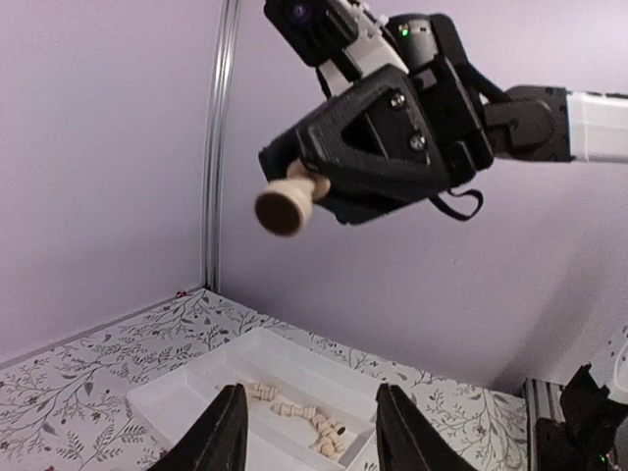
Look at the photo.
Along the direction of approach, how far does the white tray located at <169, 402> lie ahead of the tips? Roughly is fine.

Roughly 18cm ahead of the tips.

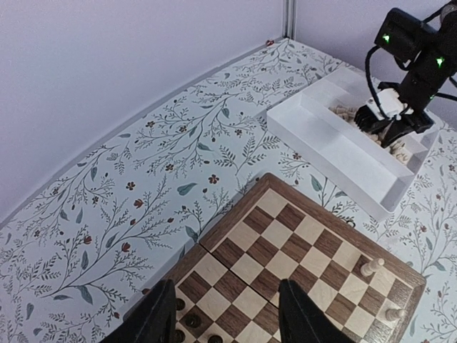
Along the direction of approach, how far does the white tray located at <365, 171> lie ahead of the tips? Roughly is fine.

Roughly 26cm ahead of the tips.

